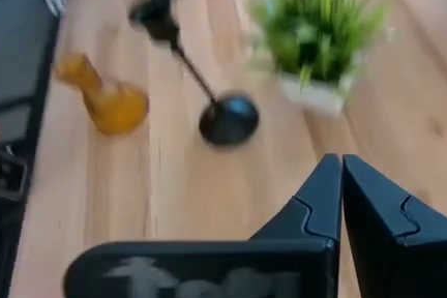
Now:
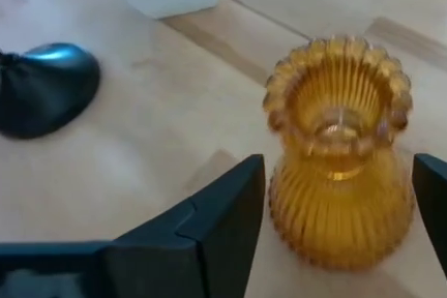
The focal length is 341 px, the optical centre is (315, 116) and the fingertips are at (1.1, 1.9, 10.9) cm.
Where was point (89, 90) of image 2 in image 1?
[246, 131]
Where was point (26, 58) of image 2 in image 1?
[223, 101]
